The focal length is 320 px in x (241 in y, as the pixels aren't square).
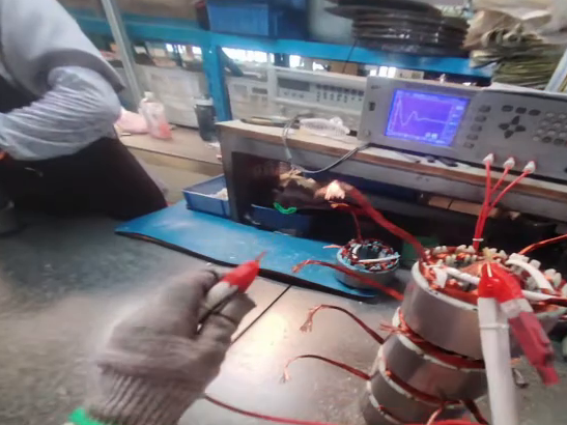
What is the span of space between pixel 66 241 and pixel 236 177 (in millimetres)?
385

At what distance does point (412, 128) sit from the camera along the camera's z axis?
58.2cm

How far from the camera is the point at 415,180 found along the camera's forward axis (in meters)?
0.559

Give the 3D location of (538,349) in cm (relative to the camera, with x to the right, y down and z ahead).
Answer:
(12.0, 8.4, 12.1)

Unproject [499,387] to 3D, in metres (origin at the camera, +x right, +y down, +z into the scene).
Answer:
(0.112, 0.120, 0.132)

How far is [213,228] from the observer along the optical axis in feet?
2.687

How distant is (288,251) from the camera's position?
680mm

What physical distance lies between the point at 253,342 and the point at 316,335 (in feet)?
0.326

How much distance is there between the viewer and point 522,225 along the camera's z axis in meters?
0.598

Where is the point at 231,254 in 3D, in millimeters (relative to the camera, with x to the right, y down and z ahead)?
(-105, 115, 687)

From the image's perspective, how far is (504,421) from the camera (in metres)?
0.122

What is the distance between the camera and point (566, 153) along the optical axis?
0.454 meters

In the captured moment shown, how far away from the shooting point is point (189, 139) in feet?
5.908

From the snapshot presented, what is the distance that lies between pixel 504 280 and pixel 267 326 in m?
0.420

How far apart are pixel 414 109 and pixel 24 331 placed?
0.744m

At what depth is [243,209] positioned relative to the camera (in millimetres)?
833

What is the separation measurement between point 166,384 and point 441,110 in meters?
0.600

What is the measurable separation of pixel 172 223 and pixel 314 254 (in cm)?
37.6
